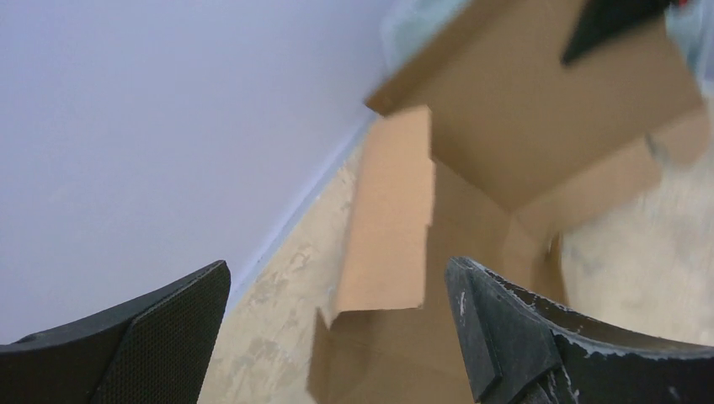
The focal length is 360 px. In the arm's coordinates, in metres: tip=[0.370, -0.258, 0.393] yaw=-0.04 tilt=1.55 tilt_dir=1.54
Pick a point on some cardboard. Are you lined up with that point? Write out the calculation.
Cardboard: pixel (512, 143)
Spot straight below the gripper: below the picture
Gap right in the picture ≈ 0.123 m
Gap up in the picture ≈ 0.248 m
Picture right, in the arm's axes = (cos(yaw), sin(yaw)) = (cos(-0.04), sin(-0.04)) = (0.999, -0.040)
Picture up, in the arm's axes = (-sin(yaw), cos(yaw)) = (0.040, 0.999)
Move = gap right × picture right + gap up × picture up = 0.123 × (0.999, -0.040) + 0.248 × (0.040, 0.999) = (0.133, 0.243) m
Target = tip + move = (0.370, -0.258) + (0.133, 0.243) = (0.503, -0.015) m
Distance to move = √(0.133² + 0.243²) = 0.277 m
Lined up (within 0.02 m)? 0.277 ≥ 0.02, so no
